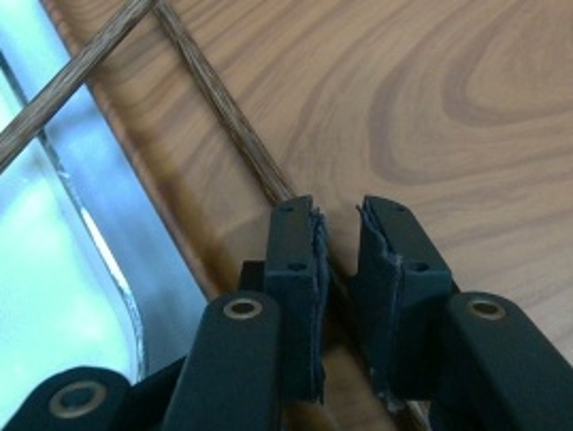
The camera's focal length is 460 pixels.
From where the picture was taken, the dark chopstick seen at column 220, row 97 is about 5.0 inches away.
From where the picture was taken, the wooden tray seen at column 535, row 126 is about 4.9 inches away.
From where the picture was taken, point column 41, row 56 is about 5.3 inches away.
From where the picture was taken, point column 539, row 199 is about 4.7 inches away.
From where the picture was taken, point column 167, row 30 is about 5.3 inches away.
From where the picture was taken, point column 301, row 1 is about 5.4 inches away.
